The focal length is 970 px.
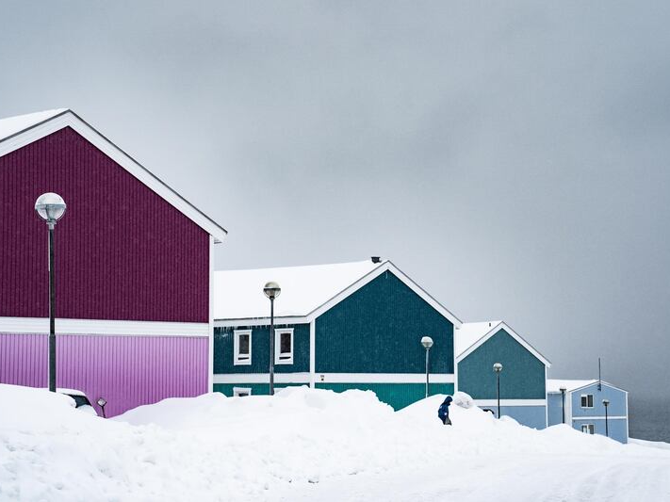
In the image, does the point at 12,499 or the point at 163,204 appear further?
the point at 163,204

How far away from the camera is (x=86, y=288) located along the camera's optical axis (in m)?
30.7

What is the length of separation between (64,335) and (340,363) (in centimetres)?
1916

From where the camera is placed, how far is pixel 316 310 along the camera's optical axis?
45929 millimetres

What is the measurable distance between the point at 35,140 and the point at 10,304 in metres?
5.15

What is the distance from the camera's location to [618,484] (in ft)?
58.6

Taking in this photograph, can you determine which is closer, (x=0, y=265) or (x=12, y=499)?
(x=12, y=499)

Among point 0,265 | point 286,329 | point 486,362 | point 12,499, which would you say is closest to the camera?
point 12,499

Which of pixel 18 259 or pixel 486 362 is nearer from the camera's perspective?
pixel 18 259

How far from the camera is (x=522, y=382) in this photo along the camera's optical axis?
6698 cm

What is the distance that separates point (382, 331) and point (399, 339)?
1179 millimetres

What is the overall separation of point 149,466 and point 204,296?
17889 mm

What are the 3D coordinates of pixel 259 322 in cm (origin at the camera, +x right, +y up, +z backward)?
(-372, -354, -4794)

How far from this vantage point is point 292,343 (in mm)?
47003

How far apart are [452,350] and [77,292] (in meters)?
26.0

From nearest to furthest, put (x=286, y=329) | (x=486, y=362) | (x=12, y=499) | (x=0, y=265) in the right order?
(x=12, y=499), (x=0, y=265), (x=286, y=329), (x=486, y=362)

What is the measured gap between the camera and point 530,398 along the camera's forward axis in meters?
67.5

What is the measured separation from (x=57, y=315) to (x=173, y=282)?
4.39 m

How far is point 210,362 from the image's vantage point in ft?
110

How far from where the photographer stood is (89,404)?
26.5 meters

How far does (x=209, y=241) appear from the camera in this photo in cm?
3396

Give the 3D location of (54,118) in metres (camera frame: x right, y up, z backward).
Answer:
(-8.81, 4.17, -30.35)

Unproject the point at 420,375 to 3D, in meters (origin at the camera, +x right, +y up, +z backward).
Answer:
(4.43, -6.43, -50.30)
